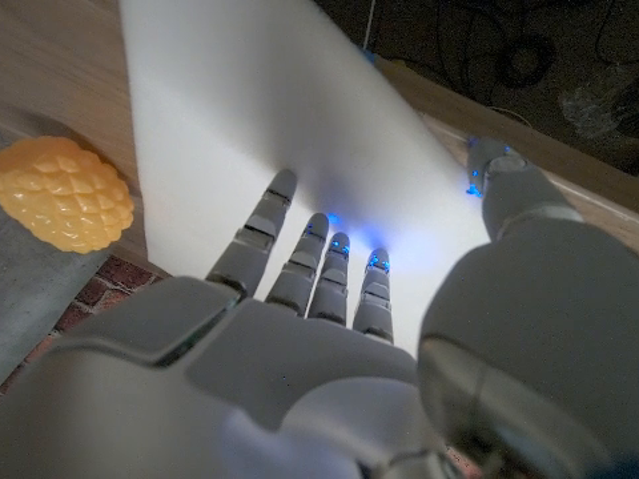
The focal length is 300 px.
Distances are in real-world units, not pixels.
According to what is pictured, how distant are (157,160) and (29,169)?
100 millimetres

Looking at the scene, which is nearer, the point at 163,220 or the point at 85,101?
the point at 85,101

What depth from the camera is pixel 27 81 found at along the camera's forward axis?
0.860 ft

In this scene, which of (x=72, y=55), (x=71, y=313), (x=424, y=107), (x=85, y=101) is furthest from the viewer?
(x=71, y=313)

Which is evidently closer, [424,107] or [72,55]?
[424,107]

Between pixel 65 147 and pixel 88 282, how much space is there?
2.164 ft

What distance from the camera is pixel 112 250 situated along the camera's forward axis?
31.23 inches

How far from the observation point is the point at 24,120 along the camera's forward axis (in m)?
0.33

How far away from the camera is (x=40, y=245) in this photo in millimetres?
768

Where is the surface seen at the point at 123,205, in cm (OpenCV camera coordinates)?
(-19.2, -3.0, 32.3)

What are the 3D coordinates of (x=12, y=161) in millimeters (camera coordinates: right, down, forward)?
(-240, -56, 271)

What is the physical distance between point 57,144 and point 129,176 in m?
0.06

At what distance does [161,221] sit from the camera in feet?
1.25

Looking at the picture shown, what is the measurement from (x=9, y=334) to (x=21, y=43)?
838 millimetres

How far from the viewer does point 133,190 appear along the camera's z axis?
1.192 ft

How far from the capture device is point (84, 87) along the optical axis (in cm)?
23.0

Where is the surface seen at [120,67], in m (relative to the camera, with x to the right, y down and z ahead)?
(-0.114, -0.093, 0.193)

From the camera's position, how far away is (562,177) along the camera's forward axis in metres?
0.12

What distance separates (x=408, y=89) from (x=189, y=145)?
15.2cm

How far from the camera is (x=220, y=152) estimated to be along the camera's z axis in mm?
201

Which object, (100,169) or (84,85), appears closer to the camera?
(84,85)

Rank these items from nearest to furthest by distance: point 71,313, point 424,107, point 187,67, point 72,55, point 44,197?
point 424,107
point 187,67
point 72,55
point 44,197
point 71,313

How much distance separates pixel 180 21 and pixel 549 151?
0.17 metres
